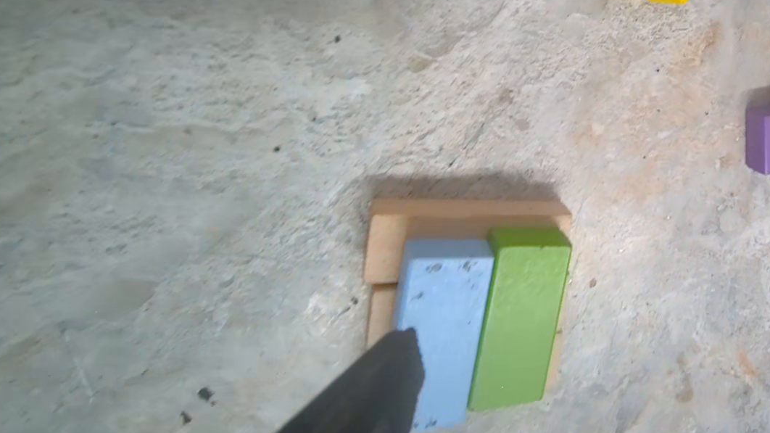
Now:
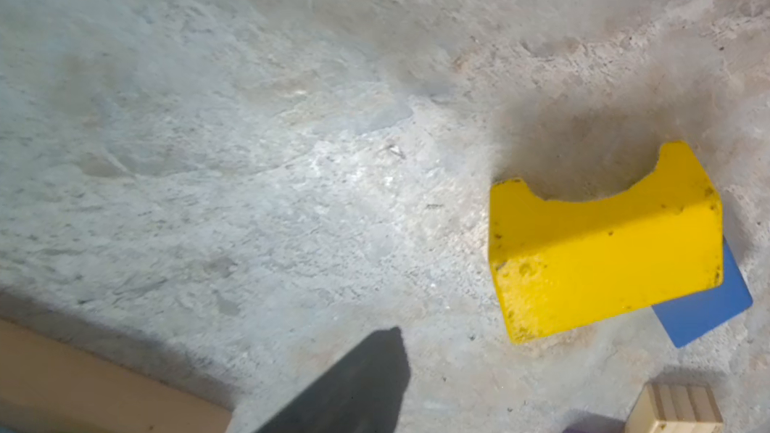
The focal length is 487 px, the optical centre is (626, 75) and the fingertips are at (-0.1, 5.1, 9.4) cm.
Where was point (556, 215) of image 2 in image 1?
out of view
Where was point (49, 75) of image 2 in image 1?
[370, 17]
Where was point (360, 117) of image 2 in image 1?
out of view
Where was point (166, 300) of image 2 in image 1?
[490, 138]
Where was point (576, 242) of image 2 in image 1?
out of view
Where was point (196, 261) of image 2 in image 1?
[491, 101]
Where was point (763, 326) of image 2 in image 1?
out of view
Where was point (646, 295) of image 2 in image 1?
out of view
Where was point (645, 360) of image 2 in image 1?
[762, 29]
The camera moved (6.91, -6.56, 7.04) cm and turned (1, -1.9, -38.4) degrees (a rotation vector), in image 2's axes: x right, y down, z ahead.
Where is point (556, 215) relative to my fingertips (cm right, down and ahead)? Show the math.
In image 1: out of view, so can't triangulate
Depth: about 12.2 cm
Right of the camera: about -1.7 cm
Down from the camera: about 3.3 cm
From the fingertips = (right, down, depth) - fingertips = (-1.7, 3.3, 12.2) - (-0.1, 5.1, 9.4) = (-1.6, -1.8, 2.8) cm
If I closed now, would that point be between the fingertips? no
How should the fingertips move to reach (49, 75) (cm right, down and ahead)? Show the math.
In image 1: (370, 17)
Lens distortion: small
Corrected for the turn = (370, 17) rotated by (-1, 1.9, 38.4) degrees = (477, -113)
Disparity in x = 477 - 49 = 428 px
Pixels from centre = 477 - 626 = -149 px
Depth = (focal length * move right - pixels from centre * move ahead) / disparity = (487 * 6.91 - (-149) * 7.04) / 428 = (3365.17 - (-1048.96)) / 428 = 4414.13 / 428 = 10.3 cm
Right of the camera = (x - centre x) * depth / focal length = (49 - 626) * 10.3 / 487 = -12.2 cm
Down from the camera = (y - centre y) * depth / focal length = (75 - 75) * 10.3 / 487 = 0.0 cm
From the fingertips = (right, down, depth) - fingertips = (-12.2, 0.0, 10.3) - (-0.1, 5.1, 9.4) = (-12.1, -5.1, 0.9) cm
If I closed now, would that point be between the fingertips? no
